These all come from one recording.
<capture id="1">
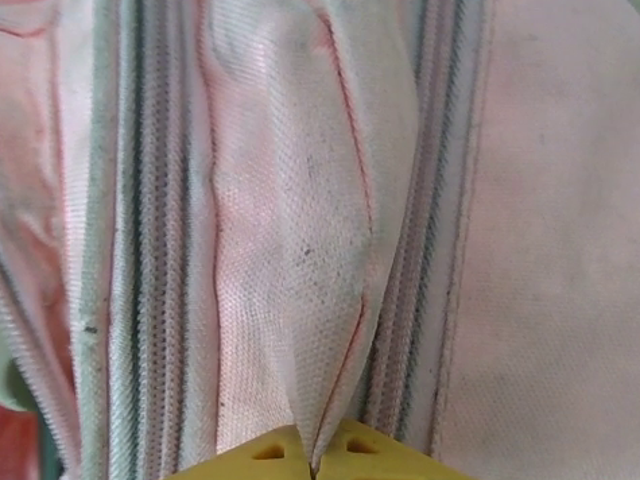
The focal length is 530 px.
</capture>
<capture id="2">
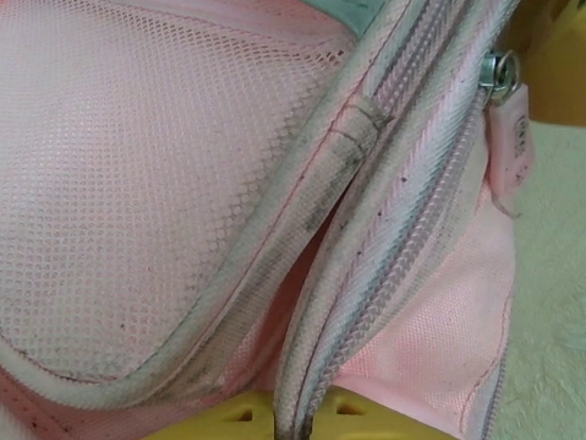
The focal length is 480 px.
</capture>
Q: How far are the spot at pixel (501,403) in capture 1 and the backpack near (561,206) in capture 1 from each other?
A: It comes to 4.6 centimetres.
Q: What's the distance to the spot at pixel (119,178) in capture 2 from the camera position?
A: Maybe 11.1 centimetres.
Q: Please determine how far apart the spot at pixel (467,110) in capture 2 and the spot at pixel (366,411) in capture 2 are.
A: 5.3 centimetres or so.
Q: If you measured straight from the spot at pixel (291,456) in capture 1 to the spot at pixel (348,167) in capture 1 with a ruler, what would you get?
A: That's roughly 4.7 centimetres.
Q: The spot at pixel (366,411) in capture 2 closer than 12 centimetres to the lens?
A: yep
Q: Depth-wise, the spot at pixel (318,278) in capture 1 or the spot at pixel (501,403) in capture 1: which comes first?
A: The spot at pixel (318,278) in capture 1, it seems.
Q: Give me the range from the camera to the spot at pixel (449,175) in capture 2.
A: I'd say 8.4 centimetres.
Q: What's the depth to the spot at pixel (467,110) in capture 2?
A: It's 8.2 centimetres away.
